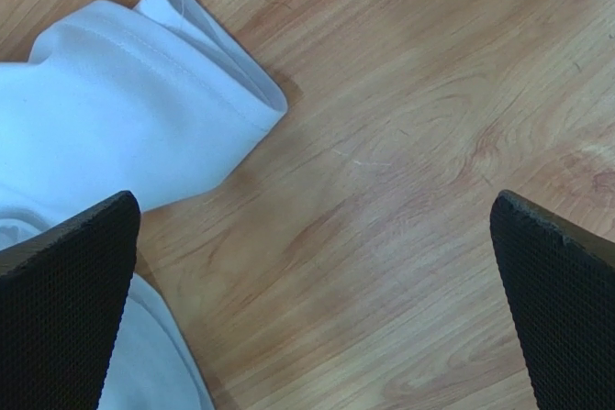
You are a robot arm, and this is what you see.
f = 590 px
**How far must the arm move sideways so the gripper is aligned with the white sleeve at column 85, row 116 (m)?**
Left: 0.106 m.

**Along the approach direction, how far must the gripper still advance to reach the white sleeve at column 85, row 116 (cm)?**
9.2 cm.

